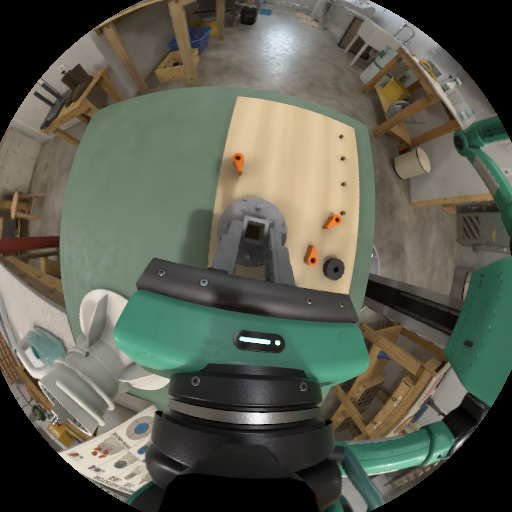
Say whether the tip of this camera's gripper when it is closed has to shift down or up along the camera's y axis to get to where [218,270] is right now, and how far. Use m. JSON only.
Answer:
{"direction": "down", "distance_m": 0.031}

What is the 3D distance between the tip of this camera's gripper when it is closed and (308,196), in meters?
0.102

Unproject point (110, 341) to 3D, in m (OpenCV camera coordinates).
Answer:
(-0.216, 0.127, 0.161)

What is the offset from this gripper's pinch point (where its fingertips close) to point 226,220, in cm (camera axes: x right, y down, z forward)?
(-3.0, -1.6, 1.4)

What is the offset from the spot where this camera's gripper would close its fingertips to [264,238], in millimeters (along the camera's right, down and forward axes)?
(10, 6, -2)

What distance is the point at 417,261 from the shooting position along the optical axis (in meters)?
1.294

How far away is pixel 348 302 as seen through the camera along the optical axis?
82 millimetres

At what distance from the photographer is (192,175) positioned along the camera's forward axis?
19.7cm

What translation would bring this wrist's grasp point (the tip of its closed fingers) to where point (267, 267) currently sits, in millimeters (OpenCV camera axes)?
(11, 31, -32)

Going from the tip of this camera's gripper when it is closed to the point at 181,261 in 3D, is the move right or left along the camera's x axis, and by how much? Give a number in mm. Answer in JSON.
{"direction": "left", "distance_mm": 96}

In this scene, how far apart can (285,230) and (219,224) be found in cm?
7.3

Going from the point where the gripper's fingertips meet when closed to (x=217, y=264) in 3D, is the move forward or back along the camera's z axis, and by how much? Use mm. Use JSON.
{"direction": "back", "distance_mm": 63}

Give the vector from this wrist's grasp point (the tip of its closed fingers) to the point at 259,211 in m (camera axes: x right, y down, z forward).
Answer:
(0.006, -0.026, 0.017)

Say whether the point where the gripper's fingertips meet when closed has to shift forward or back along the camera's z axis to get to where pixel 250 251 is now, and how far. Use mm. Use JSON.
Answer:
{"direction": "forward", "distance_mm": 20}

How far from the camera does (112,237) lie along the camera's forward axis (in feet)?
0.623

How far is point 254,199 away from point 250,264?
0.072 metres

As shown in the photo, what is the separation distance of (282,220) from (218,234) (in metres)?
0.072

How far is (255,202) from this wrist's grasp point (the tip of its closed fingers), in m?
0.039

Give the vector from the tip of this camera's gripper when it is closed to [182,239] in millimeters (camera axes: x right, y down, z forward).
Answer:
(-94, 1, 41)

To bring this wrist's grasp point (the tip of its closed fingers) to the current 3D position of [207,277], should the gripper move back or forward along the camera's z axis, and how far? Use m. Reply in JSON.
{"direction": "back", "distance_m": 0.089}
